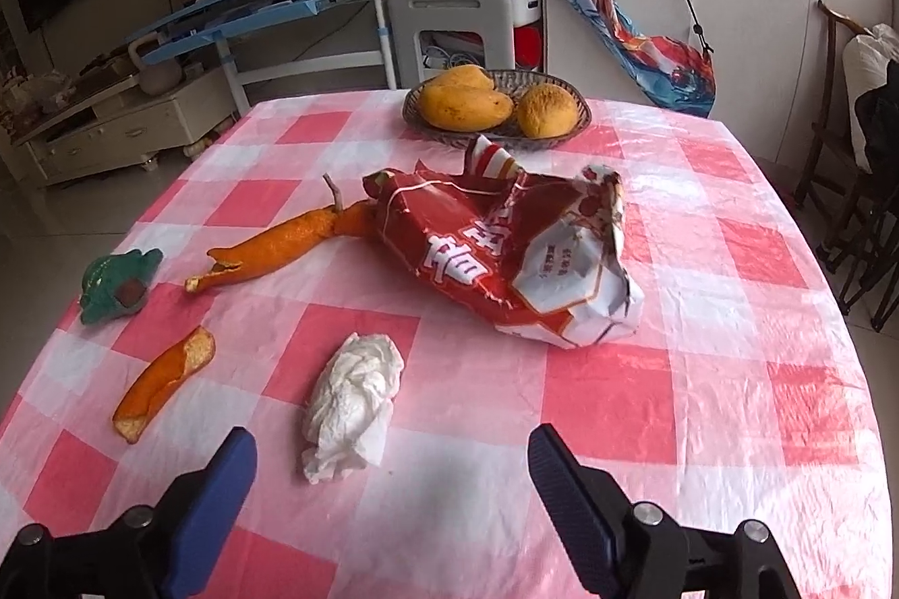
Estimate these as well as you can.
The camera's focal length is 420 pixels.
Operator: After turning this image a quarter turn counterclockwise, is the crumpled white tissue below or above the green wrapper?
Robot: above
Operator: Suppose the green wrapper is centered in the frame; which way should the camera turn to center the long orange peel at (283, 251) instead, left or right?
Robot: right
